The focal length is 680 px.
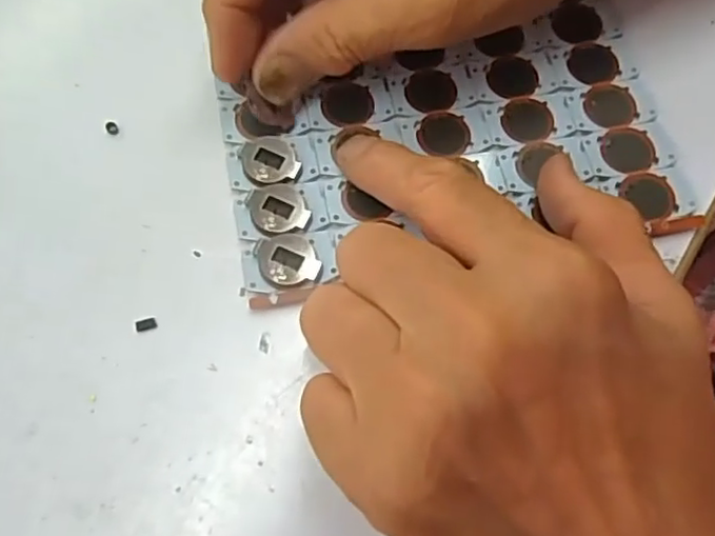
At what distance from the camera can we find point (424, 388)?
149 millimetres

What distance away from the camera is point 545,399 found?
5.96 inches

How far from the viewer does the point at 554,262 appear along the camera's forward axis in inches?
6.15

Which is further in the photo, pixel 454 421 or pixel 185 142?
pixel 185 142

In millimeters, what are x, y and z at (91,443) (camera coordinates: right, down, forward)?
(-78, 51, 199)

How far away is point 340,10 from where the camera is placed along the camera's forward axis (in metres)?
0.201

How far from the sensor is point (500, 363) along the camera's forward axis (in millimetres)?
149

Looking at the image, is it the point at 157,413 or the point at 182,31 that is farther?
the point at 182,31

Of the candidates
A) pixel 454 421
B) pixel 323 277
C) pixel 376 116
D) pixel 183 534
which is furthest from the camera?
pixel 376 116

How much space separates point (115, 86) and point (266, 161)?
6.5cm

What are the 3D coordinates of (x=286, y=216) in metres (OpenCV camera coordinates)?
(-0.023, -0.017, 0.218)

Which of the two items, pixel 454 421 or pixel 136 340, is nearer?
pixel 454 421

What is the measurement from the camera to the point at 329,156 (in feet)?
0.756

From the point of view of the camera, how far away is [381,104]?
238 mm

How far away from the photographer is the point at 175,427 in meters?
0.201

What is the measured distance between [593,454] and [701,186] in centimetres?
12.0

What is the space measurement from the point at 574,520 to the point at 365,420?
51mm

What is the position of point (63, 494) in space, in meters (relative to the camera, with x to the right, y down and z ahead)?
(-0.084, 0.064, 0.194)

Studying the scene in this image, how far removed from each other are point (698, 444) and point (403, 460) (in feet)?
0.242

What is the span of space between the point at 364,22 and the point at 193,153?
7.5cm

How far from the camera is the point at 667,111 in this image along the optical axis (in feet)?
0.786

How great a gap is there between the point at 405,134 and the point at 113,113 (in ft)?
0.337

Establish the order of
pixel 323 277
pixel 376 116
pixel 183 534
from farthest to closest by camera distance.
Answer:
1. pixel 376 116
2. pixel 323 277
3. pixel 183 534
